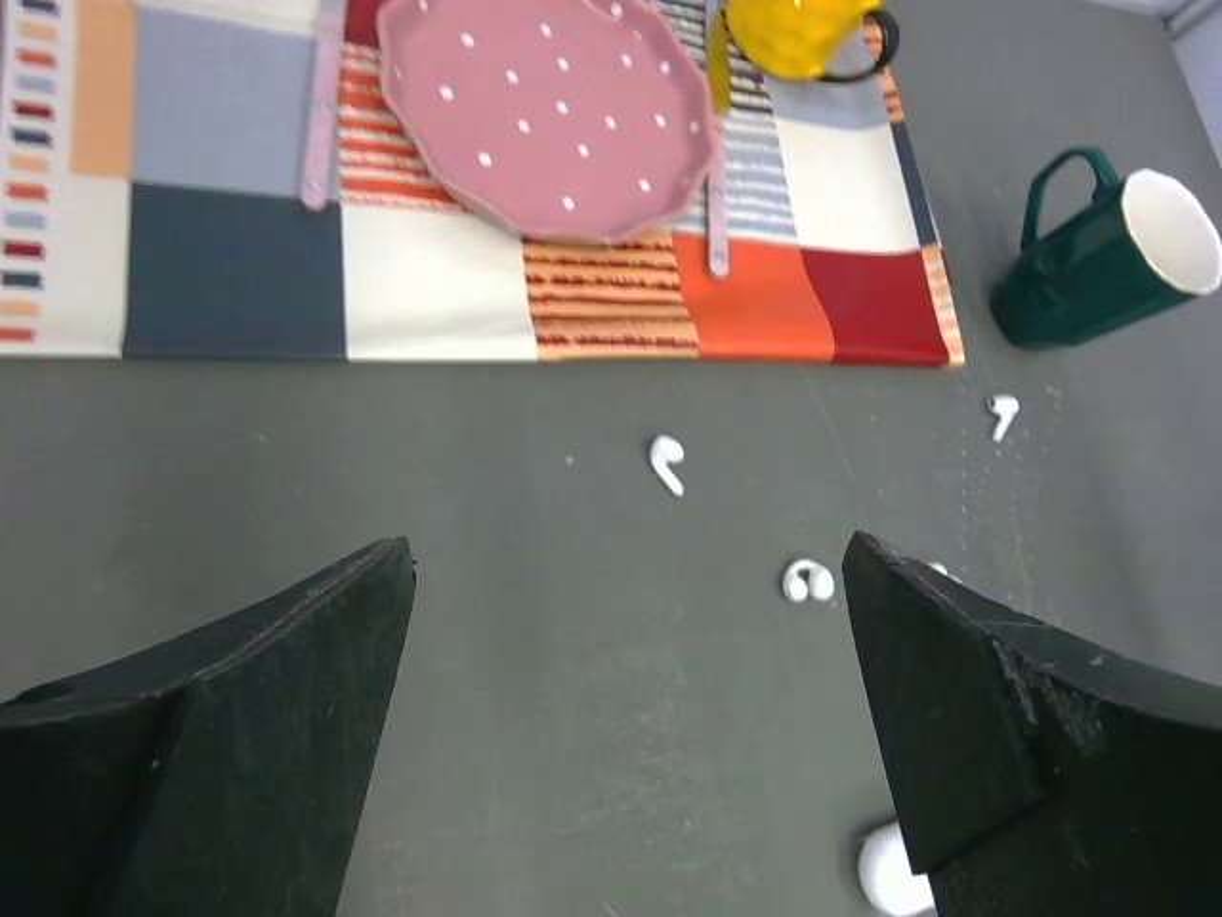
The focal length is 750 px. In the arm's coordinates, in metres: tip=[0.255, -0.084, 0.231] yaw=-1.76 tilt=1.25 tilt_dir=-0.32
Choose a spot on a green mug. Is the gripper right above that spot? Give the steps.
Green mug: pixel (1138, 253)
Going straight down, the gripper lands at: (462, 654)
Error right in the image: about 0.352 m
Error up in the image: about 0.225 m
Image right, in the arm's axes = (cos(yaw), sin(yaw)) = (cos(-1.76), sin(-1.76)) = (-0.188, -0.982)
Image up, in the arm's axes = (-sin(yaw), cos(yaw)) = (0.982, -0.188)
Move = error right * image right + error up * image up = 0.352 * (-0.188, -0.982) + 0.225 * (0.982, -0.188) = (0.155, -0.388) m
Goal = tip + move = (0.255, -0.084) + (0.155, -0.388) = (0.410, -0.472) m
Length of the move = sqrt(0.155^2 + (-0.388)^2) = 0.418 m
Lined up (within 0.02 m)? 0.418 >= 0.02, so no
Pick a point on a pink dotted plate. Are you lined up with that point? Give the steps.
Pink dotted plate: pixel (558, 113)
Going straight down, the gripper lands at: (462, 654)
Error right in the image: about 0.029 m
Error up in the image: about 0.303 m
Image right, in the arm's axes = (cos(yaw), sin(yaw)) = (cos(-1.76), sin(-1.76)) = (-0.188, -0.982)
Image up, in the arm's axes = (-sin(yaw), cos(yaw)) = (0.982, -0.188)
Move = error right * image right + error up * image up = 0.029 * (-0.188, -0.982) + 0.303 * (0.982, -0.188) = (0.292, -0.085) m
Goal = tip + move = (0.255, -0.084) + (0.292, -0.085) = (0.547, -0.169) m
Length of the move = sqrt(0.292^2 + (-0.085)^2) = 0.304 m
Lined up (within 0.02 m)? 0.304 >= 0.02, so no
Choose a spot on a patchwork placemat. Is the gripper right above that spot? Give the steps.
Patchwork placemat: pixel (163, 239)
Going straight down, the gripper lands at: (462, 654)
Error right in the image: about -0.152 m
Error up in the image: about 0.180 m
Image right, in the arm's axes = (cos(yaw), sin(yaw)) = (cos(-1.76), sin(-1.76)) = (-0.188, -0.982)
Image up, in the arm's axes = (-sin(yaw), cos(yaw)) = (0.982, -0.188)
Move = error right * image right + error up * image up = -0.152 * (-0.188, -0.982) + 0.180 * (0.982, -0.188) = (0.205, 0.115) m
Goal = tip + move = (0.255, -0.084) + (0.205, 0.115) = (0.460, 0.031) m
Length of the move = sqrt(0.205^2 + 0.115^2) = 0.235 m
Lined up (within 0.02 m)? 0.235 >= 0.02, so no
